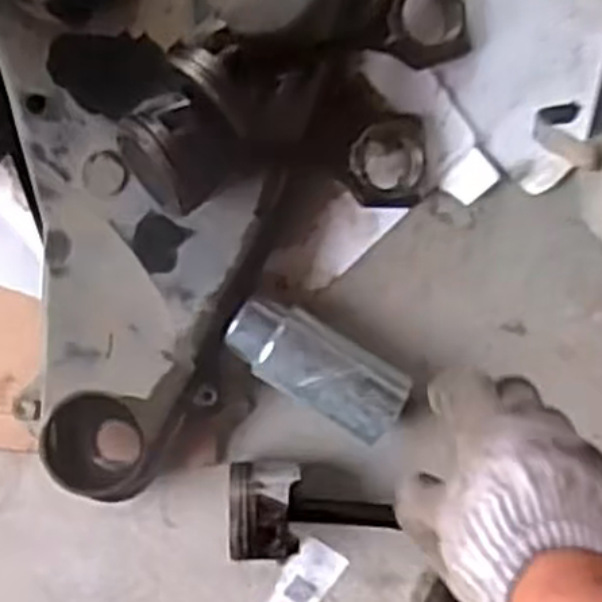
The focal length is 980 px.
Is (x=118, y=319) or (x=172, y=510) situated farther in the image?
(x=172, y=510)

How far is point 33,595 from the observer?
0.805 meters

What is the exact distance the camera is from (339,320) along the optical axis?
0.722 m

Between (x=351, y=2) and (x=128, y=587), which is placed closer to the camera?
(x=351, y=2)

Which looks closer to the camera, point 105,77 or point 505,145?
point 505,145

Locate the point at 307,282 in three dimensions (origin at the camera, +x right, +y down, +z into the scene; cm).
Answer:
(0.4, -1.3, 71.3)

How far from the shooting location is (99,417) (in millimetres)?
746

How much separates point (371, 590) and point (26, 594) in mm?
278

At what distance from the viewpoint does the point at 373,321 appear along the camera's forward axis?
72.2 cm

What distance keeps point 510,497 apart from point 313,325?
11.23 inches

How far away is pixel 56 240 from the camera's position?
66.3 centimetres

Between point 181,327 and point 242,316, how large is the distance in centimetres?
4.2

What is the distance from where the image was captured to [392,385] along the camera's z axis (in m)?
0.685

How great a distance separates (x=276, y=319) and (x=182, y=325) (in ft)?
0.208

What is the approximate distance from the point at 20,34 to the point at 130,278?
176 mm

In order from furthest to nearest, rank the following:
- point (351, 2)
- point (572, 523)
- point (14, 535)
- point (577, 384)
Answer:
point (14, 535), point (577, 384), point (351, 2), point (572, 523)

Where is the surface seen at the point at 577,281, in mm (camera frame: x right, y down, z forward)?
(199, -14, 702)

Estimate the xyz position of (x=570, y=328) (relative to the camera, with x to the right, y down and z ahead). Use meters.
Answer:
(0.197, 0.020, 0.715)

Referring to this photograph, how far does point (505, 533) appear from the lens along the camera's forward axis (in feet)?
1.382

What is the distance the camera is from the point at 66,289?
2.209ft

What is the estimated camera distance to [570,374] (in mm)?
724

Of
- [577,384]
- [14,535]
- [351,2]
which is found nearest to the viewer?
[351,2]

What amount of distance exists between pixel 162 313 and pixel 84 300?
2.19 inches
